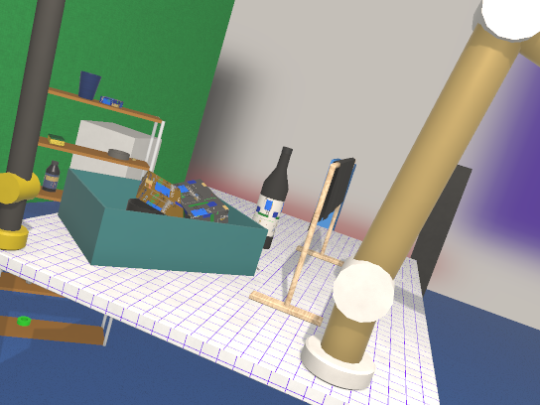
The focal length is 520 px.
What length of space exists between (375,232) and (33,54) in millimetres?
663

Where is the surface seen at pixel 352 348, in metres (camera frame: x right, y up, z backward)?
(0.136, -0.240, -0.849)

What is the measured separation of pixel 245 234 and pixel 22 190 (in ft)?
1.59

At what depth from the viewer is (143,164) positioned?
231.0cm

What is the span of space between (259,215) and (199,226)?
40.2cm

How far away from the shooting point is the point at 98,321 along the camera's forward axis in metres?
2.62

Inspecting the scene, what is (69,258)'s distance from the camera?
1.00m

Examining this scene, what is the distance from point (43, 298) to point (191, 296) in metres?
1.98

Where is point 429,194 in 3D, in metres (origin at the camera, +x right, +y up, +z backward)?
(0.243, 0.013, -0.797)

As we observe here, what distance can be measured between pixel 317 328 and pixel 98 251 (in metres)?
0.46

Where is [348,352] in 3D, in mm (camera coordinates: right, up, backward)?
(129, -246, -849)

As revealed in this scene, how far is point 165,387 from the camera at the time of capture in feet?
7.34

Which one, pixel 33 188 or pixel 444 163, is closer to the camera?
pixel 444 163

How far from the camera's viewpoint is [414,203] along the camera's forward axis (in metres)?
0.80

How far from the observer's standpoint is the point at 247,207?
6.656 feet

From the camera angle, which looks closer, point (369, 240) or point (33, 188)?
point (369, 240)

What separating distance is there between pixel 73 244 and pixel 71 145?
4.182 feet

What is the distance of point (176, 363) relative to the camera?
2453 millimetres

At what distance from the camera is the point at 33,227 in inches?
43.48

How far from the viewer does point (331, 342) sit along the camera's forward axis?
33.81 inches
